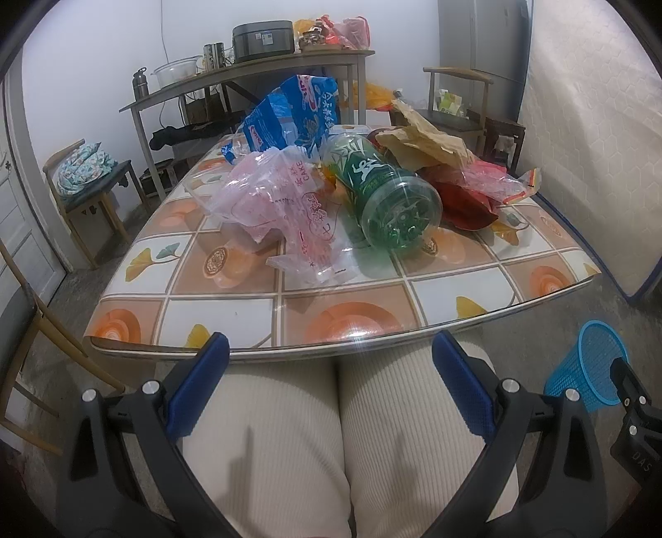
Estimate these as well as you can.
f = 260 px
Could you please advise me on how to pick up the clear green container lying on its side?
Grip it gently around its sides so that the thin plastic isn't crushed.
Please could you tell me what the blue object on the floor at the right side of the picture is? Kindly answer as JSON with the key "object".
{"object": "basket"}
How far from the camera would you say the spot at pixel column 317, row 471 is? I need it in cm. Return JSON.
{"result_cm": 14.4}
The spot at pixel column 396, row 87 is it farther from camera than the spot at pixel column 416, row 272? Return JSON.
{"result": true}
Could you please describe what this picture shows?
A robot's or hand-held device's two grippers with blue pads face a tiled-pattern table covered with plastic bags, a clear green container and crumpled packaging, with chairs and another table in the room behind.
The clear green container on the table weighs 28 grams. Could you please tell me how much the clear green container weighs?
The clear green container weighs 28 grams.
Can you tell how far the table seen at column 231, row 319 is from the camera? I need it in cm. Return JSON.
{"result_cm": 17.3}
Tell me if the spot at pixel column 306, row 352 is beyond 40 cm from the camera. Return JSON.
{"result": false}
